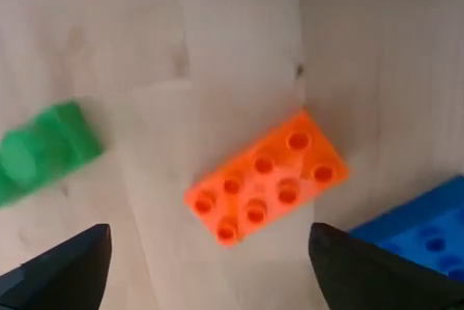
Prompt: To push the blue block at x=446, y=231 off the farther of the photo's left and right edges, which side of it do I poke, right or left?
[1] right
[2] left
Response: 1

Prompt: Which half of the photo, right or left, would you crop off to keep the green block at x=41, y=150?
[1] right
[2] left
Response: 1

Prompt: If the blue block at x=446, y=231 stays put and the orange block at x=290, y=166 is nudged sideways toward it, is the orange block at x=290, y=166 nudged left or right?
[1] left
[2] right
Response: 2

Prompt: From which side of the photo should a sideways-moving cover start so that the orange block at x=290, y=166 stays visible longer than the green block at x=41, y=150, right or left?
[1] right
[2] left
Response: 2

